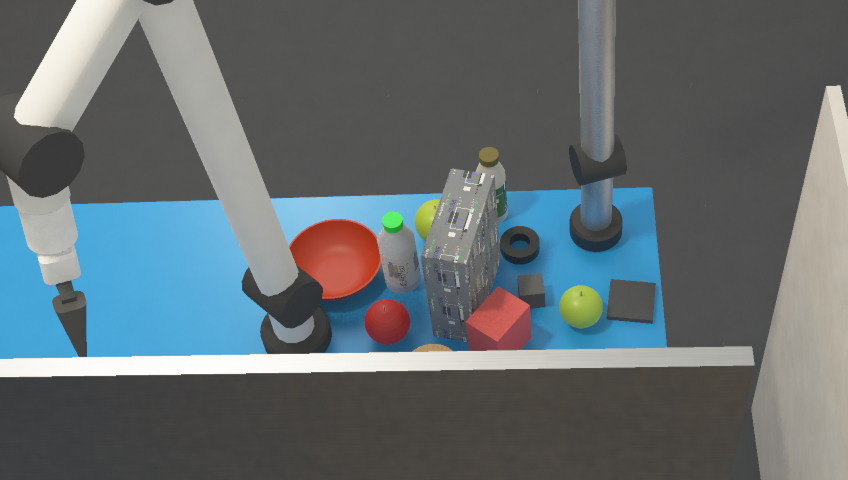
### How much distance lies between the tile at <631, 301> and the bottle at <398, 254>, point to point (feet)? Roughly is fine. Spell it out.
one foot

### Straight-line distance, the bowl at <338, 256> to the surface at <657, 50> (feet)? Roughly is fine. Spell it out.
five feet

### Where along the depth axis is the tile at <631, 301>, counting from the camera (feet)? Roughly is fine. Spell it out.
six feet

